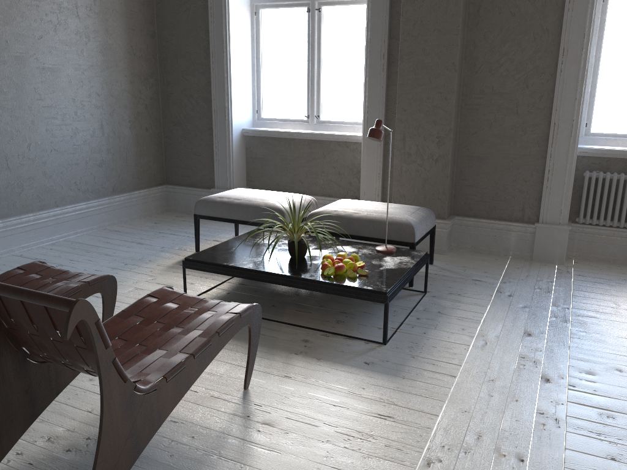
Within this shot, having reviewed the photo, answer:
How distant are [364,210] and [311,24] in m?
2.22

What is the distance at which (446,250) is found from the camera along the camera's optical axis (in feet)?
14.7

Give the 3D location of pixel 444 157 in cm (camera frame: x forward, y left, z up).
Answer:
(431, -86, 62)

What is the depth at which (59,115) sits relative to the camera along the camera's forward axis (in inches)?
176

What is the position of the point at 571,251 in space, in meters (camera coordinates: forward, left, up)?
(4.47, -1.93, -0.13)

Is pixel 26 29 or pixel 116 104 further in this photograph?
pixel 116 104

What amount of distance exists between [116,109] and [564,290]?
13.6ft

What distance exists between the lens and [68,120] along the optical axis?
4.56 meters

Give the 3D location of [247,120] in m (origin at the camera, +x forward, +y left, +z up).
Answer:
(5.49, 0.90, 1.16)

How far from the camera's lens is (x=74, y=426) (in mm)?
2115

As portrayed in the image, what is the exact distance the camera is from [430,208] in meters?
4.45

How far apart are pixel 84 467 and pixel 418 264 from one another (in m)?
2.07

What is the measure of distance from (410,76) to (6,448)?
11.7 ft

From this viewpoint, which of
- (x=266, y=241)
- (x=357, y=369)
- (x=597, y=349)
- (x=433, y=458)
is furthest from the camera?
(x=266, y=241)

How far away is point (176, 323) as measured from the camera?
2.25m

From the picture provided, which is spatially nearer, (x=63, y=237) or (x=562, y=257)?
(x=562, y=257)

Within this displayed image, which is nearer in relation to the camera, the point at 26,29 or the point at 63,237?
the point at 26,29

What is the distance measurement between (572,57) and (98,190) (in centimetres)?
411

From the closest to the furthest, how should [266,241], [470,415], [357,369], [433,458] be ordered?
[433,458] < [470,415] < [357,369] < [266,241]

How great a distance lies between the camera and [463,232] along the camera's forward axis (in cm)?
457

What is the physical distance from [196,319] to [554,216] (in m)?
3.06

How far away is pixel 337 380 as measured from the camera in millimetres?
2494

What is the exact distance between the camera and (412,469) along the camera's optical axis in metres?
1.92
